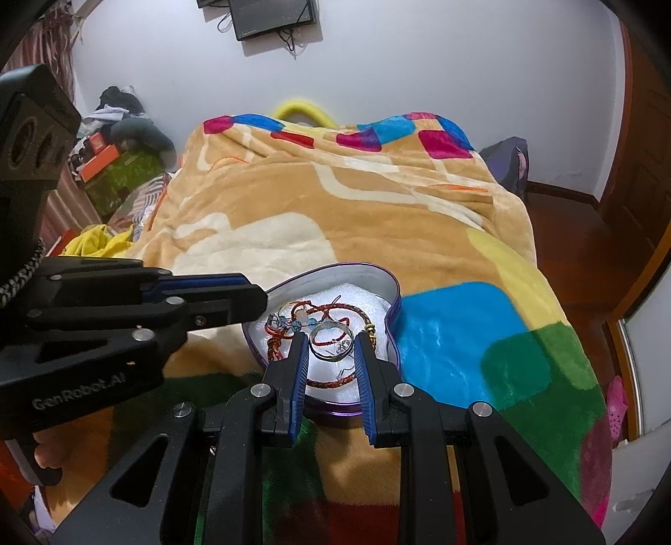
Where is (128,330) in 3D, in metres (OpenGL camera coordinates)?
(-0.063, -0.017, -0.064)

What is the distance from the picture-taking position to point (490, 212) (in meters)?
0.335

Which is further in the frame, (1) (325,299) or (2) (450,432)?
(1) (325,299)

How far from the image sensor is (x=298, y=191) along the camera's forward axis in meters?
0.280

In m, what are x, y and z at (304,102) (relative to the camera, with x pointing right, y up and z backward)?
(-0.115, 0.904, -1.118)

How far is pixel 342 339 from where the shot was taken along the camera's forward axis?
0.148 m

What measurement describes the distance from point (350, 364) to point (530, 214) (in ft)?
4.993

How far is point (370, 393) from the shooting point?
8.0 cm

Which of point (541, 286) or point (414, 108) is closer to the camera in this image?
point (541, 286)

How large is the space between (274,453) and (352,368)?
0.066 m

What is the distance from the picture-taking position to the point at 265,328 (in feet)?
0.504

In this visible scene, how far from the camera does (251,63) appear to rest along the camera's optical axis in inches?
37.92

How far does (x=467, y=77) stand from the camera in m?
0.842

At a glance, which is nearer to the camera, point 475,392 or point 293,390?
point 293,390

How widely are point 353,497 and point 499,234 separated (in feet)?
1.283

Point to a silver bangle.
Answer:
[331, 357]

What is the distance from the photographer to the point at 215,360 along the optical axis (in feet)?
0.522

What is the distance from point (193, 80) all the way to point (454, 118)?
146.9 centimetres

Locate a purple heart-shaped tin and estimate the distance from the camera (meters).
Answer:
[336,268], 0.177 meters
